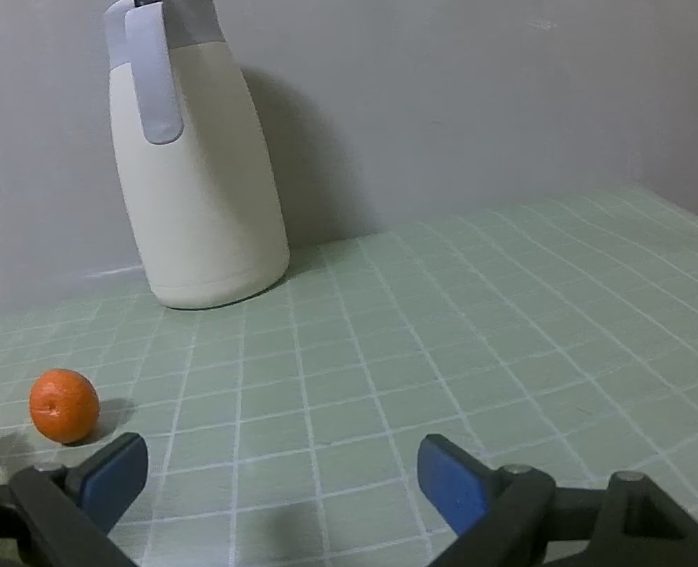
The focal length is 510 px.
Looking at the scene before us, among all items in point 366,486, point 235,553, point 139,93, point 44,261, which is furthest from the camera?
point 44,261

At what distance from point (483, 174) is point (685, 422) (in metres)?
0.376

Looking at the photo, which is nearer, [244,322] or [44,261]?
[244,322]

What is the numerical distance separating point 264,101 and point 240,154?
12.3 centimetres

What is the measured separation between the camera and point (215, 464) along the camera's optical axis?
0.232 metres

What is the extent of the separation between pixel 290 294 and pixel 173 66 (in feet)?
0.654

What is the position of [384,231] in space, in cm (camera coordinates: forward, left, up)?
(53.8, -3.7, 5.4)

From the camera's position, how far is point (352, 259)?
18.38 inches

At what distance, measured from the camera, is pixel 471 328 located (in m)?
0.322

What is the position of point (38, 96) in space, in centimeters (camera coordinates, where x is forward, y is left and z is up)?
(44.9, 31.5, 20.4)

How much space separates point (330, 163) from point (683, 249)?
1.133 ft

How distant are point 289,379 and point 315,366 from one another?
19 mm

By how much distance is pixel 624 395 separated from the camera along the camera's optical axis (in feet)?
0.759

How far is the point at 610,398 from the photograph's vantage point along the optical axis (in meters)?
0.232

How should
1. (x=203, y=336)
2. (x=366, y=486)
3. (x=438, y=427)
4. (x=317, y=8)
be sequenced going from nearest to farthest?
1. (x=366, y=486)
2. (x=438, y=427)
3. (x=203, y=336)
4. (x=317, y=8)

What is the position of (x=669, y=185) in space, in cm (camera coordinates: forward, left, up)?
(56.1, -40.8, 12.8)

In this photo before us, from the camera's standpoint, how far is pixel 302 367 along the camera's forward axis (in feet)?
1.006

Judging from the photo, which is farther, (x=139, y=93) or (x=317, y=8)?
(x=317, y=8)

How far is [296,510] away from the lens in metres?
0.199

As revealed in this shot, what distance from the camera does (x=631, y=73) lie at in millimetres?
513

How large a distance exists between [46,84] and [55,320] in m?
0.248

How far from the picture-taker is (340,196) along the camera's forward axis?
524 mm

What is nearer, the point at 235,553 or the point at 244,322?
the point at 235,553
